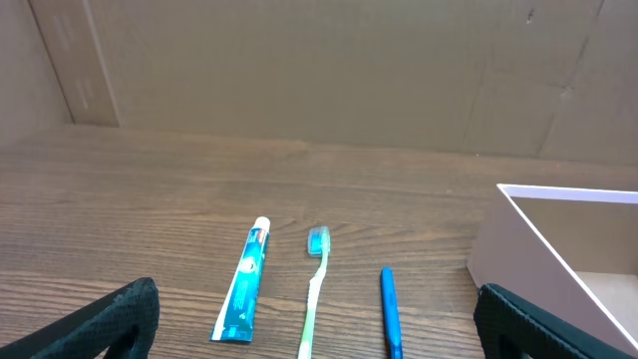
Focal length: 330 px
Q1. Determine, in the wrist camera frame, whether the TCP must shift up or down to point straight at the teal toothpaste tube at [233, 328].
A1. Shift down.

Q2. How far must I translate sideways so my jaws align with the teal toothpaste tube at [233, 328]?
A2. From here, 7.0 centimetres left.

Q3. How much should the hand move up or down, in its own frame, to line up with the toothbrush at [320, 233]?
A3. Shift 15.1 centimetres down.

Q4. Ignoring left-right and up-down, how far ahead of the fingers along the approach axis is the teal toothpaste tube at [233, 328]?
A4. About 11.2 centimetres.

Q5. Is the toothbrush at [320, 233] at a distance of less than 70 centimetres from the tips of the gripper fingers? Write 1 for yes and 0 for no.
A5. 1

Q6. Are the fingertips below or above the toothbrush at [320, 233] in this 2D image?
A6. In the 2D image, the fingertips are below the toothbrush at [320, 233].

